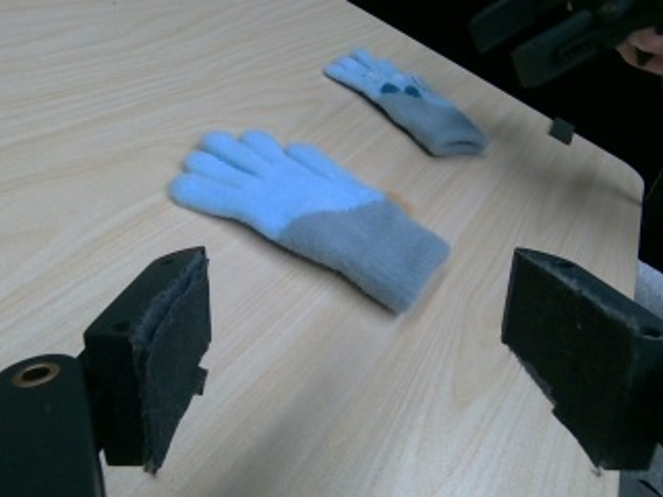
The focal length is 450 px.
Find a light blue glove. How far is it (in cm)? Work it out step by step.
Pixel: (260, 183)
Edges: (198, 151), (433, 269)
Size in pixels = sqrt((433 - 198)**2 + (269 - 151)**2) = 263 px
Actual size ~ 13.0 cm
Distance from the camera = focal length * actual size / size in pixels = 450 * 13.0 / 263 = 22.2 cm
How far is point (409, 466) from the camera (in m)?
0.16
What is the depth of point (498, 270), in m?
0.25
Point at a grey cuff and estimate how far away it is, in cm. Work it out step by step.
Pixel: (365, 241)
Edges: (320, 214), (427, 277)
Size in pixels = sqrt((427 - 320)**2 + (277 - 214)**2) = 124 px
Actual size ~ 5.7 cm
Distance from the camera = focal length * actual size / size in pixels = 450 * 5.7 / 124 = 20.7 cm
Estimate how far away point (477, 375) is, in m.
0.19
